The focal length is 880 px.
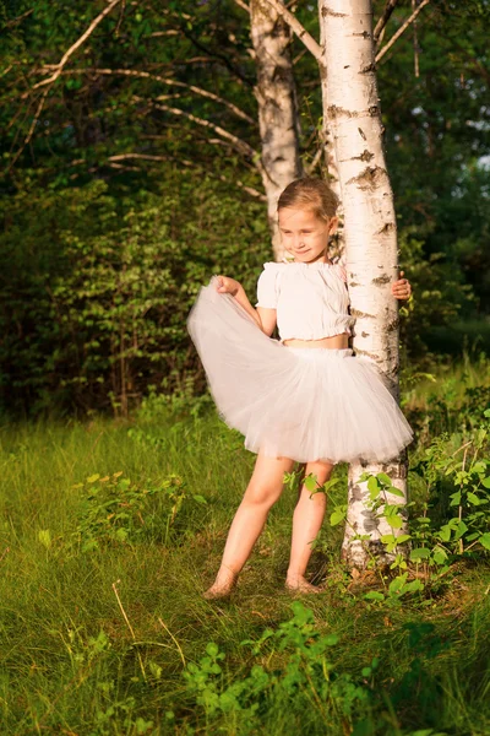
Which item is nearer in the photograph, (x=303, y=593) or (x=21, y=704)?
(x=21, y=704)

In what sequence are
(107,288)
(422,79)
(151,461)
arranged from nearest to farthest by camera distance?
(151,461) < (107,288) < (422,79)

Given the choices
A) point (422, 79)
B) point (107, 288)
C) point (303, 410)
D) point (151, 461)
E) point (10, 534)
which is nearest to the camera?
point (303, 410)

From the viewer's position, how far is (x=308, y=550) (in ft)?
12.8

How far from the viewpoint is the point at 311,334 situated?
3.84m

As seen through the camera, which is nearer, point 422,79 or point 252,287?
point 252,287

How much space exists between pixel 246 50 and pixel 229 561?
6.94 metres

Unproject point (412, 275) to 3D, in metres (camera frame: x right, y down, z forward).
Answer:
(2.04, -1.13, 10.77)

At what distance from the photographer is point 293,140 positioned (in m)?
7.49

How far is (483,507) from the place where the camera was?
457cm

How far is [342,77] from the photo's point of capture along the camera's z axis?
386 centimetres

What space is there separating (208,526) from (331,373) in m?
1.43

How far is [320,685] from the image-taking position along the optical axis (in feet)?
9.10

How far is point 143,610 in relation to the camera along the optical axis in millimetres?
3736

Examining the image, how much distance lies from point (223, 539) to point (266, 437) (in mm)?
1128

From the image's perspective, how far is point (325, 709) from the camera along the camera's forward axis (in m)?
2.66

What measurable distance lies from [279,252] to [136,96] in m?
3.38

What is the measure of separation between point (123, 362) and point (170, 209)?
5.37 feet

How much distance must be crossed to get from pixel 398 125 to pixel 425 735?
1735cm

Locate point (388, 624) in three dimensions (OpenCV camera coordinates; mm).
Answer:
(552, 985, 3385)

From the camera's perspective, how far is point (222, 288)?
3.89m

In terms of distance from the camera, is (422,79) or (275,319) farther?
(422,79)

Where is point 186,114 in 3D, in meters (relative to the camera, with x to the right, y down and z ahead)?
(-0.59, -2.58, 8.99)
